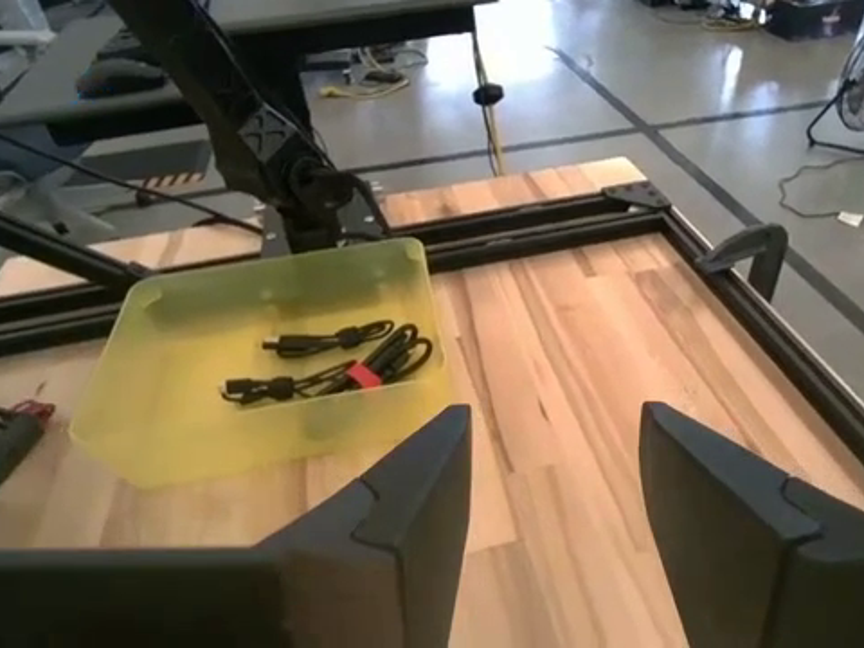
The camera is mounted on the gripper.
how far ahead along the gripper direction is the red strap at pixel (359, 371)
Something like 32.4 centimetres.
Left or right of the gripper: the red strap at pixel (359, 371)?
Looks like left.
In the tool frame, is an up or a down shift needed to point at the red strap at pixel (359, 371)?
Go down.
